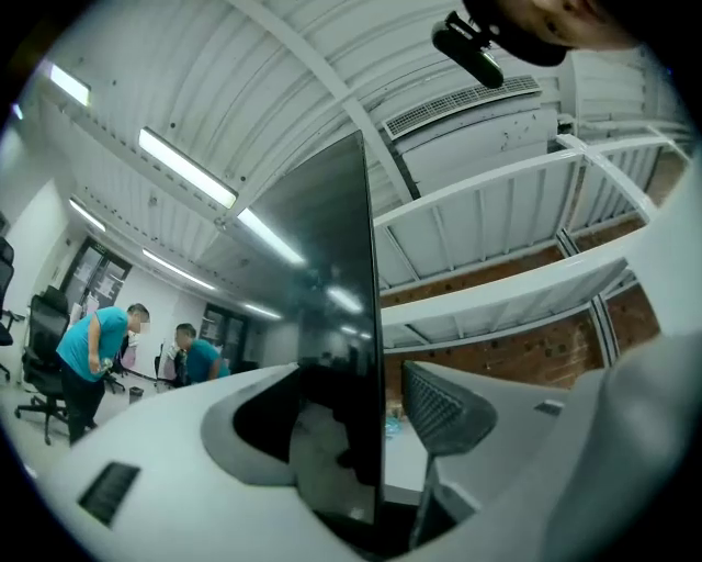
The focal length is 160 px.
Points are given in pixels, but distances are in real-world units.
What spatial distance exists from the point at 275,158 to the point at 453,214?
1559 mm

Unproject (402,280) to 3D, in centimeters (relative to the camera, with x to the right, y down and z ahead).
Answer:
(35.5, -0.9, 109.5)

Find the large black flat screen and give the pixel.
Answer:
(329, 285)

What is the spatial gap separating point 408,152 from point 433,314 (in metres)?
1.161

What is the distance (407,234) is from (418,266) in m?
0.286

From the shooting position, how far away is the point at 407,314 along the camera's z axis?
425 mm

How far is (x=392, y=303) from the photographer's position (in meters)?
1.180

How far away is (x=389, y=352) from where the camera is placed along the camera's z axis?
0.974 meters

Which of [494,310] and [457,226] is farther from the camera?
[457,226]

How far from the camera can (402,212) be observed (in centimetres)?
61.1

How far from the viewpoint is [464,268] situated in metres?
0.904

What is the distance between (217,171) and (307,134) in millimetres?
1059

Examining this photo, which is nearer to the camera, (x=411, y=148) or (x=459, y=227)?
(x=459, y=227)

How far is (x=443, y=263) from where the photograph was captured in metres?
0.914

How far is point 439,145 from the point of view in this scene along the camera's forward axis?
0.861 m

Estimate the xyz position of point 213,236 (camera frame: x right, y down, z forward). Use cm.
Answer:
(-215.7, -71.7, 213.4)

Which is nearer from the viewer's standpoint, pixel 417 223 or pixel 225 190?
pixel 417 223

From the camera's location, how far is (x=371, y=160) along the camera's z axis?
1.276 m
